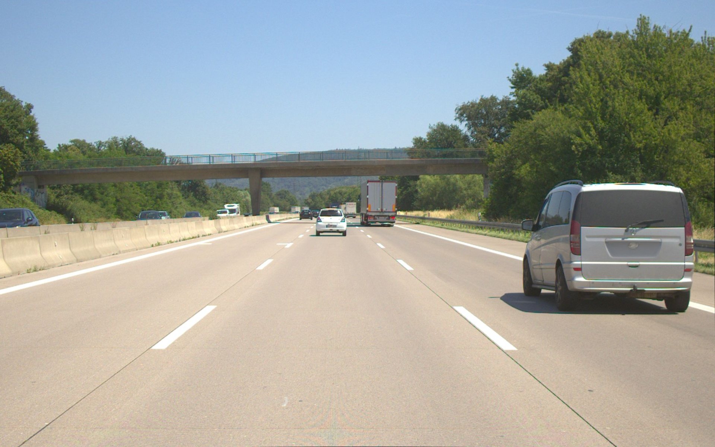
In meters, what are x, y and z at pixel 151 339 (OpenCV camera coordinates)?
(-2.29, 1.35, 14.38)

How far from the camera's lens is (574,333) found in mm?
16384

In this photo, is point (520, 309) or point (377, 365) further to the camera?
point (520, 309)

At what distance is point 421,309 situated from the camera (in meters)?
19.1

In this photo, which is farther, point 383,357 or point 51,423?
point 383,357

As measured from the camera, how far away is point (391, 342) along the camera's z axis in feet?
47.0

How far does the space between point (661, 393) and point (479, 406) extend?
1.86 m

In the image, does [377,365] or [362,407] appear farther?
[377,365]

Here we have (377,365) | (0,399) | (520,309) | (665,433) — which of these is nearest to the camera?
(665,433)

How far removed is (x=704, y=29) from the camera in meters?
74.8

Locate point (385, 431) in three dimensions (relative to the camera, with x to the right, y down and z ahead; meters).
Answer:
(0.21, 1.44, 8.72)

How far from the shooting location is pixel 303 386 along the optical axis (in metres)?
10.8

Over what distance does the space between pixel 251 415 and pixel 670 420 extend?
304 cm

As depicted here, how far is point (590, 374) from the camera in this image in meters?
11.7

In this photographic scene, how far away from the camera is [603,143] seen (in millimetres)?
74399

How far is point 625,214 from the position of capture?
16910 mm

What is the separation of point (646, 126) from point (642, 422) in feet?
216

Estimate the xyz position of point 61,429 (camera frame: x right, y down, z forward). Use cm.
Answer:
(-202, 143, 876)

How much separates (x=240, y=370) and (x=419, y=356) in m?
2.10

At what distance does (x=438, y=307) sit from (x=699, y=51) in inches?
2531

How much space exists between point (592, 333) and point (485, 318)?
7.39 feet

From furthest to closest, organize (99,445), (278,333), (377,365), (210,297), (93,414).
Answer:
(210,297), (278,333), (377,365), (93,414), (99,445)

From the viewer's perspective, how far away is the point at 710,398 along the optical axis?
10.4 m
